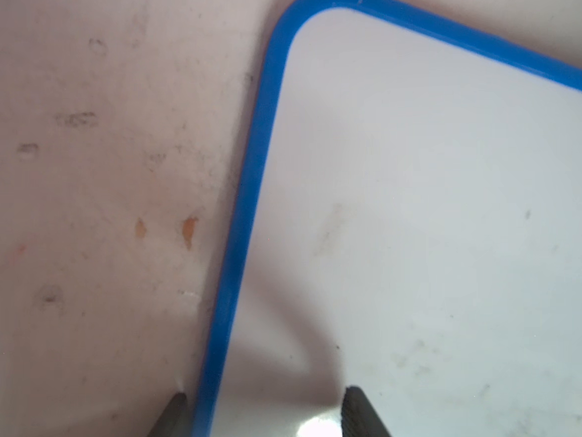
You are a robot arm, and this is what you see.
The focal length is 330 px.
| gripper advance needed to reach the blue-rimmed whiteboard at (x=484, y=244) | 1.1 in |
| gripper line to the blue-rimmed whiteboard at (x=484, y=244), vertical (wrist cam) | up: 1.4 in |
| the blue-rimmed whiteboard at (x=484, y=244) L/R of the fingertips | right |
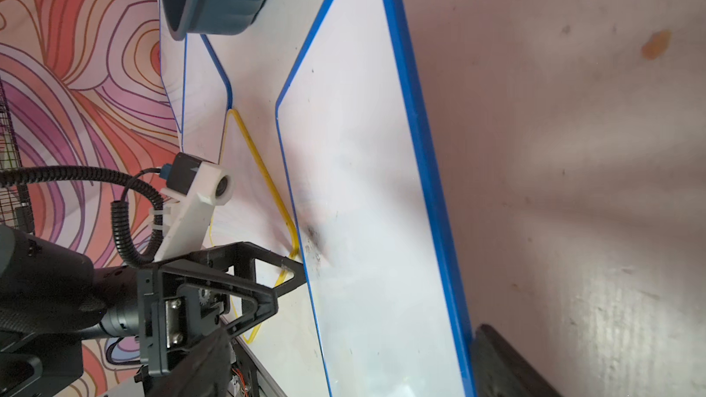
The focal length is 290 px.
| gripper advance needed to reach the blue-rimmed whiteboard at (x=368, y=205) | 2.6 in |
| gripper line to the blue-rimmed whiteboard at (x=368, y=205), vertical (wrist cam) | up: 0.3 in |
